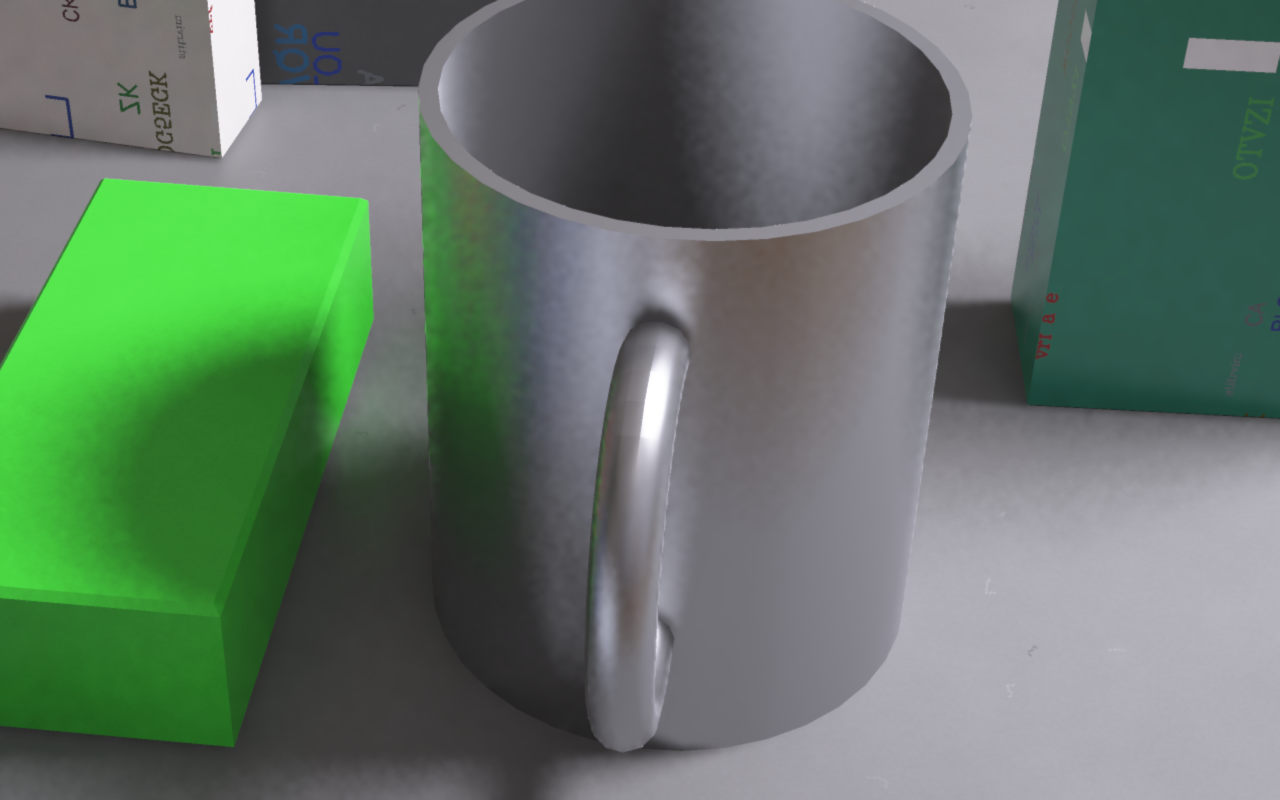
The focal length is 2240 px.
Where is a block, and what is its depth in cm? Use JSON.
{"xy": [170, 451], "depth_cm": 37.7}
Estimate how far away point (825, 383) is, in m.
0.33
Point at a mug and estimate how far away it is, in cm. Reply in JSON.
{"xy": [695, 316], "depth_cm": 31.6}
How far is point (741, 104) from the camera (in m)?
0.39
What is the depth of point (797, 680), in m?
0.37
